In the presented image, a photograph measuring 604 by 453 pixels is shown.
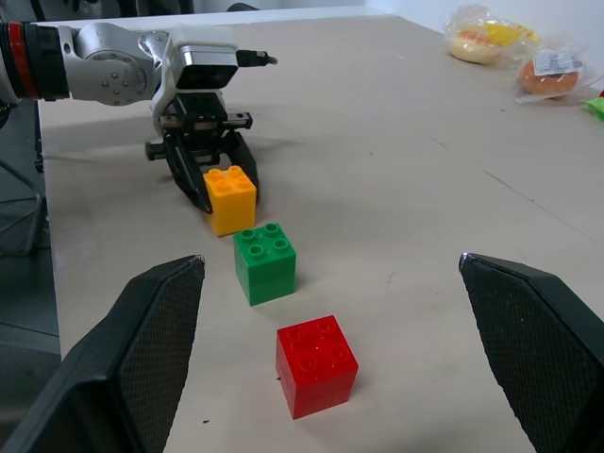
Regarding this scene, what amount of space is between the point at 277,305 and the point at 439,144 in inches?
11.34

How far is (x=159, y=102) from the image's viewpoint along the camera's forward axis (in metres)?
0.293

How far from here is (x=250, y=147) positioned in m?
0.383

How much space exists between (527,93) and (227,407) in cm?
60.0

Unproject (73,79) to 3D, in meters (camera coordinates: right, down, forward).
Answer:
(-0.178, -0.116, 0.292)

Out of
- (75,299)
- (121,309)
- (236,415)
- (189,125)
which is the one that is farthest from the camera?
(189,125)

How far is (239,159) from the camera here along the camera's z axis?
1.056ft

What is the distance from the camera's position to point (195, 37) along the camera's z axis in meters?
0.259

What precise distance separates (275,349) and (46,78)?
270mm

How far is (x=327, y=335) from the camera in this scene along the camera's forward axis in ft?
0.613

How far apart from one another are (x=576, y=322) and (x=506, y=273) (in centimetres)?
1.8

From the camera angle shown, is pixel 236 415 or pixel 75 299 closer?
pixel 236 415

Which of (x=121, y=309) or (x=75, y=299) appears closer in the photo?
(x=121, y=309)

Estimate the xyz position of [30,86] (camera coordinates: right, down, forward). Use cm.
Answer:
(-20.7, -10.8, 28.6)

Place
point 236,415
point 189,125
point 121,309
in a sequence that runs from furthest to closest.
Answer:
point 189,125 → point 236,415 → point 121,309

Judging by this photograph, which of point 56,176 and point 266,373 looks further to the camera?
point 56,176

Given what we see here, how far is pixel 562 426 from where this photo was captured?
0.064 m

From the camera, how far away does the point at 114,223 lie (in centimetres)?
29.3

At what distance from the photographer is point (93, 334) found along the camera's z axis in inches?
2.49

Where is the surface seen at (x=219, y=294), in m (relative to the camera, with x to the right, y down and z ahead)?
(-0.051, 0.045, 0.245)

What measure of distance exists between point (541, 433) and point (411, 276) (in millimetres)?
197

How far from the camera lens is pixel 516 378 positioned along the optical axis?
0.077 meters

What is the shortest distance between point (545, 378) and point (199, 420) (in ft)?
0.538
